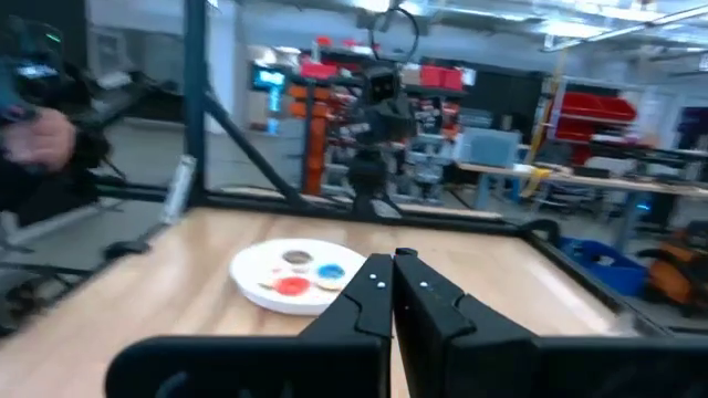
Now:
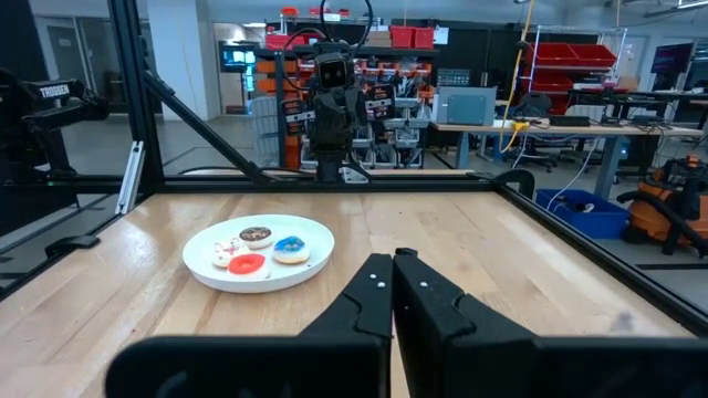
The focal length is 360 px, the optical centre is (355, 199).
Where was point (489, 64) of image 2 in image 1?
[511, 109]
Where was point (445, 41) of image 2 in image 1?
[472, 83]
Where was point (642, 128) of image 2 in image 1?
[664, 186]
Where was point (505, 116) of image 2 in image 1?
[526, 161]
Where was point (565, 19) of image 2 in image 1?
[590, 71]
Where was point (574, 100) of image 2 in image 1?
[595, 151]
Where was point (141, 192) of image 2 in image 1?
[188, 205]
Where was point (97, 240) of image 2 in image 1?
[149, 247]
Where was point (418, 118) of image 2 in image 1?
[441, 155]
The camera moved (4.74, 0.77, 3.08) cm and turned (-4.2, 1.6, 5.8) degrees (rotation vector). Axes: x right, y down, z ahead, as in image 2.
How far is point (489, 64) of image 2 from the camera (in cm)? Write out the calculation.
In image 1: (511, 109)
Lens distortion: small
With the camera's turn undone = (511, 109) rotated by (4.2, -1.6, -5.8) degrees = (491, 66)
Disparity in x = 491 - 489 = 2 px, too small to triangulate
Depth by eye ~ 351.0 cm
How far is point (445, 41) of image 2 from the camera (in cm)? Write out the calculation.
In image 1: (472, 83)
Lens distortion: small
With the camera's turn undone = (472, 83) rotated by (4.2, -1.6, -5.8) degrees = (450, 43)
Disparity in x = 450 - 445 = 5 px, too small to triangulate
Depth by eye ~ 346.3 cm
